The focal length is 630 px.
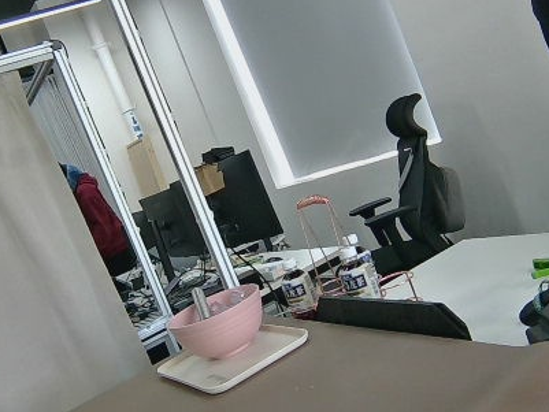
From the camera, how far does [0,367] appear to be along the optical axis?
5.751 ft

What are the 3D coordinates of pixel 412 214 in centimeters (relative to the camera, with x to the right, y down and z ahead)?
(65.1, 3.9, 301.5)

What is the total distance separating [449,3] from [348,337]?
2.422 metres

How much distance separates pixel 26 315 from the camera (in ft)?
5.947

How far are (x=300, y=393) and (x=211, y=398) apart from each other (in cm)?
19.1

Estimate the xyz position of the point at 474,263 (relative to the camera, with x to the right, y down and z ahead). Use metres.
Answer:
(0.489, 0.141, 1.570)

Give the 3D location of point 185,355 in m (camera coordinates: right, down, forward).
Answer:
(-0.189, 0.316, 1.330)

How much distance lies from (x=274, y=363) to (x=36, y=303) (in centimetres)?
101.1

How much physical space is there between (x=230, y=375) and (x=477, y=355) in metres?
0.456

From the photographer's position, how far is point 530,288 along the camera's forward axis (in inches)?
50.15

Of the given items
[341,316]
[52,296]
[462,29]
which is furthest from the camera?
[462,29]

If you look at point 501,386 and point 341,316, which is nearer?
point 501,386

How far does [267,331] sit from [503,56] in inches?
85.59

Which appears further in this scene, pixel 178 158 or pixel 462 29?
pixel 462 29

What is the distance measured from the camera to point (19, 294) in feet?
5.950

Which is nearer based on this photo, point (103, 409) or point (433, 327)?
point (433, 327)

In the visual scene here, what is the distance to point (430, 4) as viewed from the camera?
10.357 ft

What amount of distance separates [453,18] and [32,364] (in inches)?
95.86

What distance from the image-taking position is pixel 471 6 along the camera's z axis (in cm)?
297.8

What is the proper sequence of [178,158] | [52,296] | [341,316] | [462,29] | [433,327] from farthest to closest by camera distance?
[462,29] → [52,296] → [178,158] → [341,316] → [433,327]

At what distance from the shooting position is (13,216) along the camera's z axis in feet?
6.024

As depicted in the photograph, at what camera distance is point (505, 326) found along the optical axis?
1138 mm

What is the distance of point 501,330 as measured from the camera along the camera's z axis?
1130 mm
